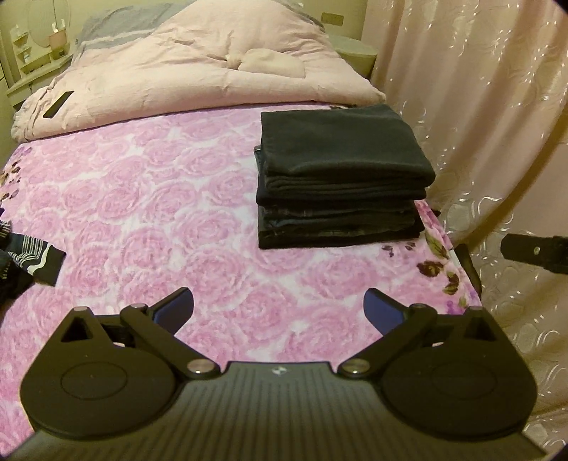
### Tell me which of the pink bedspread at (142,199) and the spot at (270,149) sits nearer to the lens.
the spot at (270,149)

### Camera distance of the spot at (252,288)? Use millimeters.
437 millimeters

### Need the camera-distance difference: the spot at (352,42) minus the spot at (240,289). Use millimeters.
888 millimeters

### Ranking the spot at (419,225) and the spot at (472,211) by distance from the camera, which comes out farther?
the spot at (472,211)

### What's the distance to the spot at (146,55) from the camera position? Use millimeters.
776 millimeters

